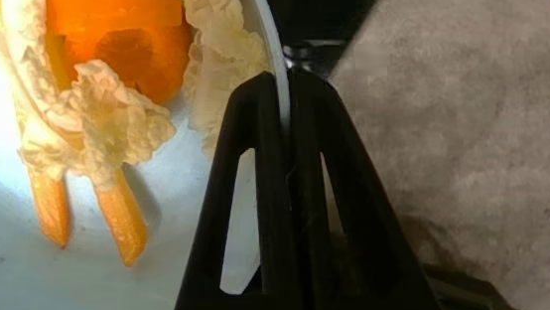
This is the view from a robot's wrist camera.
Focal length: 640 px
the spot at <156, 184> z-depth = 16.9 cm
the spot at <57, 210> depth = 16.5 cm
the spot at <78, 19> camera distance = 14.8 cm
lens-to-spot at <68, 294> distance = 16.1 cm
